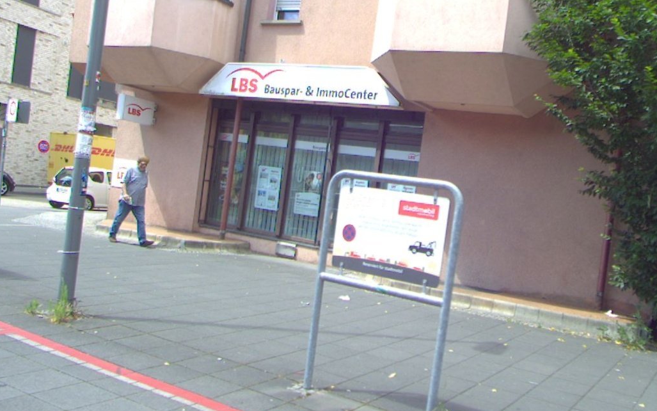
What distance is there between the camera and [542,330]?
25.9 ft

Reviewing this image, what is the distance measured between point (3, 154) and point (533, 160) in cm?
2558

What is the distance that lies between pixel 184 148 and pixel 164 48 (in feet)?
7.68

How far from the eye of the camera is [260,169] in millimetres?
13242

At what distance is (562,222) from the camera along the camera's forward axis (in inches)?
372

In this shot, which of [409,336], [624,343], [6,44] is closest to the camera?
[409,336]

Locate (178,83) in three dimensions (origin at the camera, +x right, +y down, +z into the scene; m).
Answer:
(-2.92, -2.29, 12.82)

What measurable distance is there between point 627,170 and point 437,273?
4572mm

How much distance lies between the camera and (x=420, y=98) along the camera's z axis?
9821 mm

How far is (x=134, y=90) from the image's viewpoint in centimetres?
1480

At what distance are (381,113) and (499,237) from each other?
10.1 ft

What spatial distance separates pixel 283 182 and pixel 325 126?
1.38 meters

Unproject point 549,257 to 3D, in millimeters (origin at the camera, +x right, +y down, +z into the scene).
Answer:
(3448, 769, 9525)

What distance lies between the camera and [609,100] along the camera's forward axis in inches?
304

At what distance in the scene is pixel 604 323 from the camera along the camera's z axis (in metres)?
8.06

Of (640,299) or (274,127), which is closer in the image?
(640,299)

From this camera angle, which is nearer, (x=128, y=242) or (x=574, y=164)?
(x=574, y=164)

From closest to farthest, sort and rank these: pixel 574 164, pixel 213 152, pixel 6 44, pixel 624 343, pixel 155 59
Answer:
pixel 624 343 → pixel 574 164 → pixel 155 59 → pixel 213 152 → pixel 6 44

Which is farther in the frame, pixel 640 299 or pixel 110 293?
pixel 640 299

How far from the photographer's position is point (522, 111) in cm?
931

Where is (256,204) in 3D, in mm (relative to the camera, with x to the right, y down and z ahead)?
(-1455, -17, 13246)

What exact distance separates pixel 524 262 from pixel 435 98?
2.84 meters

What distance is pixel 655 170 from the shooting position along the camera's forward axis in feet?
24.8
